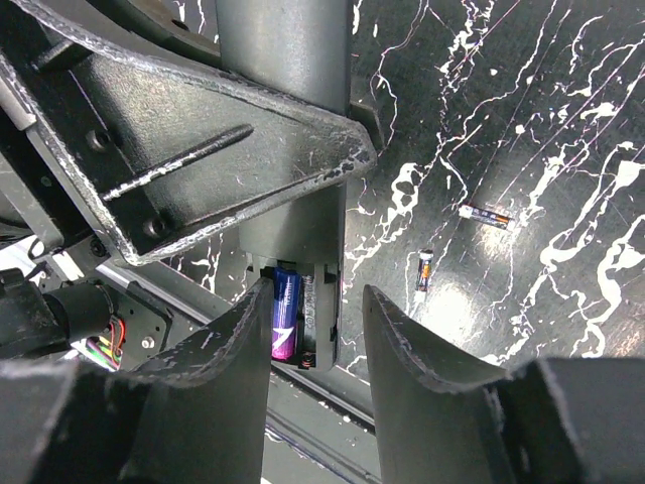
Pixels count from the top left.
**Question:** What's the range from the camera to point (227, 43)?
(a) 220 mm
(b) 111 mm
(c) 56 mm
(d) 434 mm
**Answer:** (b)

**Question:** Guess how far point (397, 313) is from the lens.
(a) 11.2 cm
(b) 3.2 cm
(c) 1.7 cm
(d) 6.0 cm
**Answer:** (a)

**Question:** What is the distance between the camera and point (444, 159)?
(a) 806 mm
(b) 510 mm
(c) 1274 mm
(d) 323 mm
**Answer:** (d)

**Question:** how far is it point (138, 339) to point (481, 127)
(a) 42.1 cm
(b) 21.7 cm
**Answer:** (a)

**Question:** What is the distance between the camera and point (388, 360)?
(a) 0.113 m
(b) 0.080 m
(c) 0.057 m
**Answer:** (b)

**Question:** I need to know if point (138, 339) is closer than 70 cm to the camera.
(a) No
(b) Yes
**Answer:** (b)

